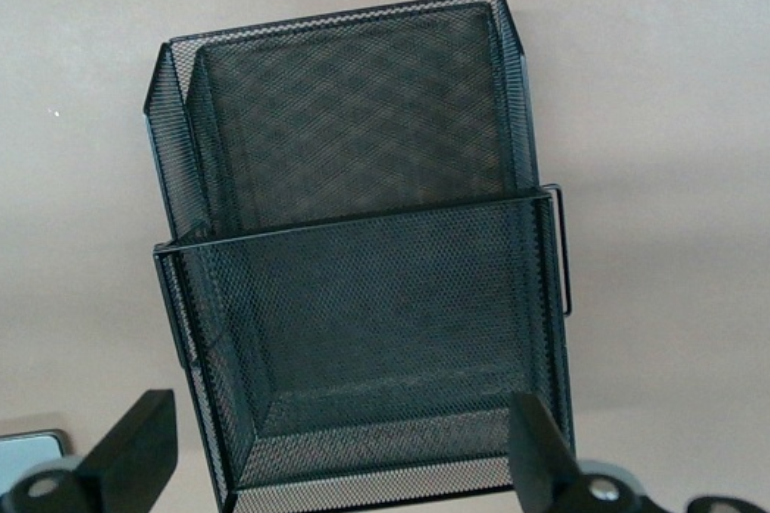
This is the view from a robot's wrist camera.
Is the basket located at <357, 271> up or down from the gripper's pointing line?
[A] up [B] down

[B] down

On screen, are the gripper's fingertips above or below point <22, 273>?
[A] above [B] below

[B] below

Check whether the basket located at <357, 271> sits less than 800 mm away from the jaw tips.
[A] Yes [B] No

[A] Yes

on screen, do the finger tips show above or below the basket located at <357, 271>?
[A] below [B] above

[A] below

